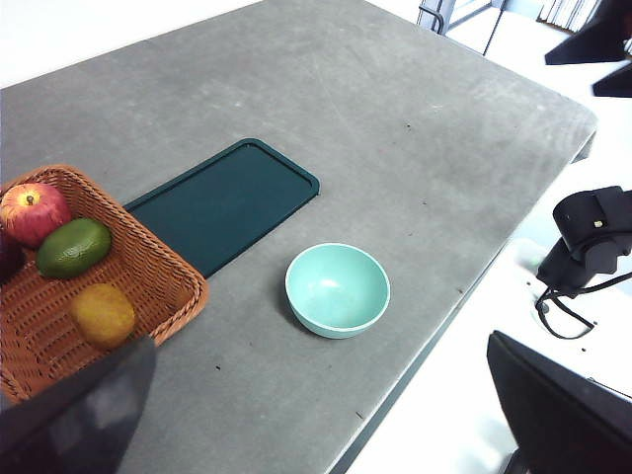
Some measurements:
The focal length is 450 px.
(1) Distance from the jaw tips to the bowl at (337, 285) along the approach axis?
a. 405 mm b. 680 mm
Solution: a
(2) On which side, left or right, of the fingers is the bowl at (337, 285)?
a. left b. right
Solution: b
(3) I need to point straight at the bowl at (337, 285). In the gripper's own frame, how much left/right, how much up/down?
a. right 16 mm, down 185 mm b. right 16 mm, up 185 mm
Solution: a
